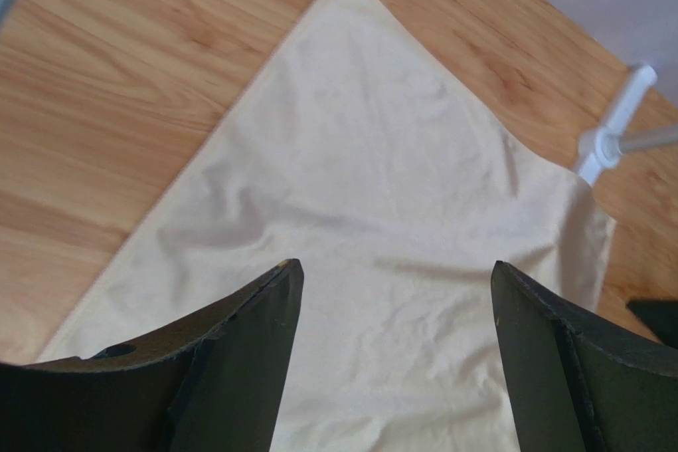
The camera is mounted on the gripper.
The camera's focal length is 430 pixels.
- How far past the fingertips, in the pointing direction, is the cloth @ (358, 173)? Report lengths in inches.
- 8.2in
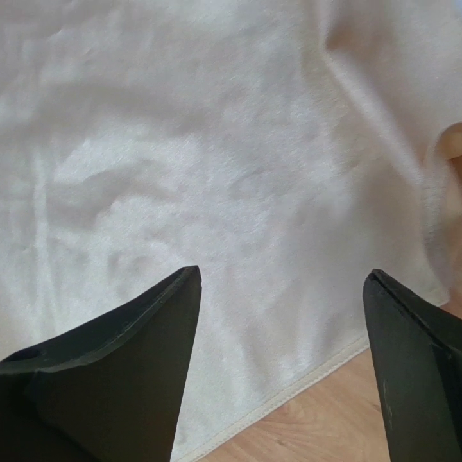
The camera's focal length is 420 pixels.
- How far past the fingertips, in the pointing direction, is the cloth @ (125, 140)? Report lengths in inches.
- 3.6in
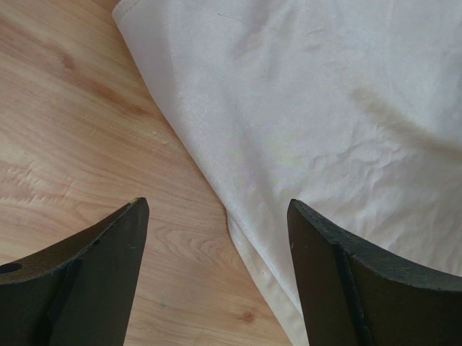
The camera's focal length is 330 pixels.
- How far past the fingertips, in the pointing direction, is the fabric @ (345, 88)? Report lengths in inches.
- 6.4in
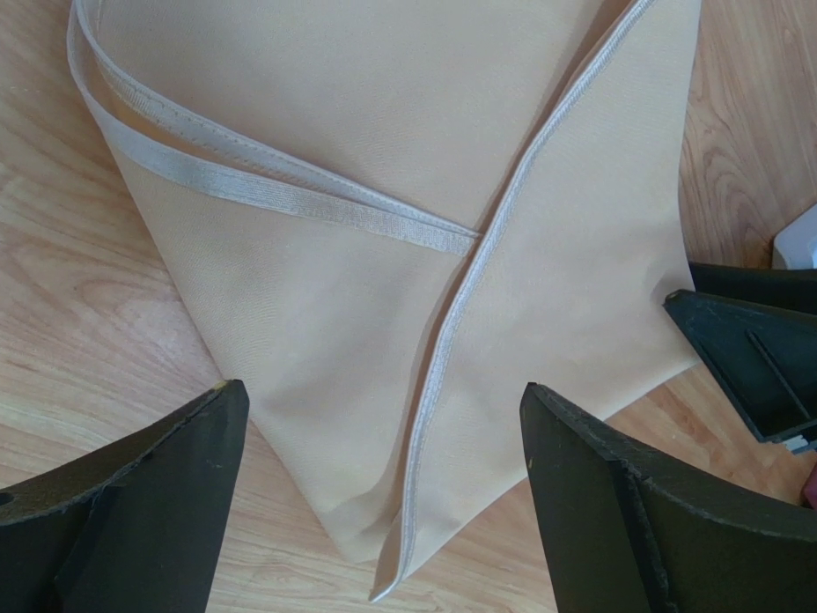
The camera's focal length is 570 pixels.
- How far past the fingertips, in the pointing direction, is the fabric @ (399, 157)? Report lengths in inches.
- 3.8in
